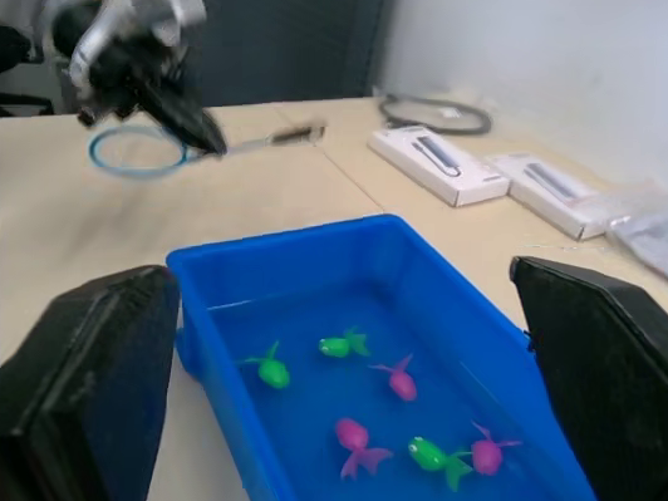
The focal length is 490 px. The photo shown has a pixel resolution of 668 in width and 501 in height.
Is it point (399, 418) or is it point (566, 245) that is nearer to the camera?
point (399, 418)

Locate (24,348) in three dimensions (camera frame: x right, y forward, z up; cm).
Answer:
(-4.0, 6.2, -1.3)

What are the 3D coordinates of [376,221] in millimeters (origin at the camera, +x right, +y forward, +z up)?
(33, 389, 23)

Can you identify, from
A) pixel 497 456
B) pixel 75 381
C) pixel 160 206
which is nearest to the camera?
pixel 75 381

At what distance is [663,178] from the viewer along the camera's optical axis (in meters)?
0.708

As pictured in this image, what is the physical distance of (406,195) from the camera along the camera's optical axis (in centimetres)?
64.4

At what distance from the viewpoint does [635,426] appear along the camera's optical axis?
64mm

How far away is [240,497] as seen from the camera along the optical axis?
27.1 centimetres

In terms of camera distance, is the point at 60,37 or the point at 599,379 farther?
the point at 60,37

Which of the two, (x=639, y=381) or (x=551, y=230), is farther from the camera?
(x=551, y=230)

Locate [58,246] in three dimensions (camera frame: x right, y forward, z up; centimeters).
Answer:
(-25.6, 44.7, 0.4)

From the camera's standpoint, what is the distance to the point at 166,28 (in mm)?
329

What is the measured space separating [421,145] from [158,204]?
38.9 centimetres

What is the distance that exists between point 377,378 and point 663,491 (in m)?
0.301

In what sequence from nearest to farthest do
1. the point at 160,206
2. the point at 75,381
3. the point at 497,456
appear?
the point at 75,381 < the point at 497,456 < the point at 160,206

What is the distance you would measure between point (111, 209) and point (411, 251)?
31.9 cm

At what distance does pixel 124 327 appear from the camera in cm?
7.0

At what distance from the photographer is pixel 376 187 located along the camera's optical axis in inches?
25.46

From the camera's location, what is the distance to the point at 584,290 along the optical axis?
0.248 ft

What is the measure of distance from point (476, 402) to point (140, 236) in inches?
13.43

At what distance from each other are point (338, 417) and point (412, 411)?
0.171 feet

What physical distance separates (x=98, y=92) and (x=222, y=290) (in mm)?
165

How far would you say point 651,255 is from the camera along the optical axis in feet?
1.913
